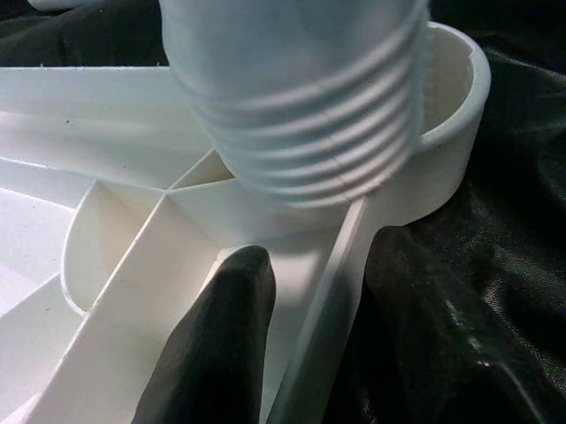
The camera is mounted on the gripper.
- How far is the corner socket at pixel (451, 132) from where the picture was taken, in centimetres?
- 9.3 cm
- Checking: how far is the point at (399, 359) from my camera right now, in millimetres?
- 74 mm
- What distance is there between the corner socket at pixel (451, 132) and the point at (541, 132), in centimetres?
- 5.6 cm
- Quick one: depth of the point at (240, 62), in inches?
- 2.5 in
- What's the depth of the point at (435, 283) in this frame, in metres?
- 0.068 m
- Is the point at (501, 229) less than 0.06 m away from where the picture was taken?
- no
